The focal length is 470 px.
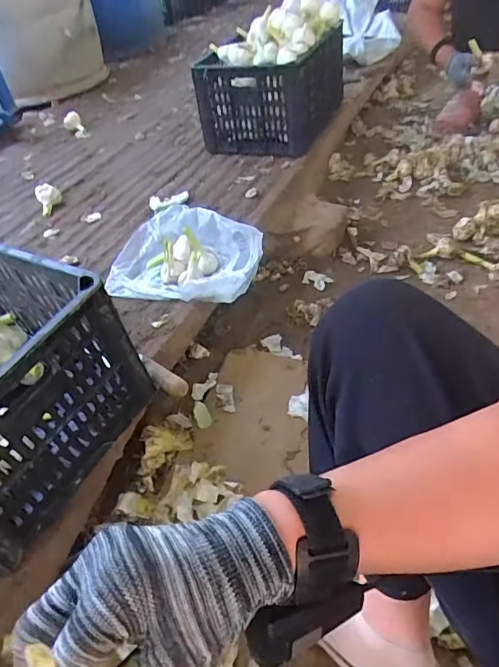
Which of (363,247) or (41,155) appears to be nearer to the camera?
(363,247)

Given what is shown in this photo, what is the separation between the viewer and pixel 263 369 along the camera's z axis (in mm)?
872

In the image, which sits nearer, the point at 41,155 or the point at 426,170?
the point at 426,170

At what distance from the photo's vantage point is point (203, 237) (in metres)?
0.96

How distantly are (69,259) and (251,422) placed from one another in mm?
553

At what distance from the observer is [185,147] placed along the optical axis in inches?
54.90

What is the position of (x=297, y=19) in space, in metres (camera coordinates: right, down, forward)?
(0.126, -0.817, 1.237)

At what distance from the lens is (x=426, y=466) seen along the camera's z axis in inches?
10.69

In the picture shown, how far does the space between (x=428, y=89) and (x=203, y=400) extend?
4.242 feet

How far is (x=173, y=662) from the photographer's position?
198 mm

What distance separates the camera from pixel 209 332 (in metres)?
0.94

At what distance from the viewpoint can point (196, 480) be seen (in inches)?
27.53

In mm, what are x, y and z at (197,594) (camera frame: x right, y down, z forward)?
(-23, 114, 206)

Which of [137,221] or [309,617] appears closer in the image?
[309,617]

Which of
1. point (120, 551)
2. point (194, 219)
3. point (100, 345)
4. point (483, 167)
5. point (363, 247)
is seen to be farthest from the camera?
point (483, 167)

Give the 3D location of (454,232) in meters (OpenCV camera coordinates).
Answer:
(0.453, -0.222, 1.047)

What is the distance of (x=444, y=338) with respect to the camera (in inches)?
14.74

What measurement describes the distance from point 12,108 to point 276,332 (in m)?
1.32

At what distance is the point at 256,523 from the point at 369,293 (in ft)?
0.69

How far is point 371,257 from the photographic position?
3.429 feet

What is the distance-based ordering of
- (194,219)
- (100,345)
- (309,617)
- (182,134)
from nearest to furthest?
(309,617)
(100,345)
(194,219)
(182,134)

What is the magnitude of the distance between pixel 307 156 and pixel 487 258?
0.51 m

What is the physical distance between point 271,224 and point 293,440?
0.51m
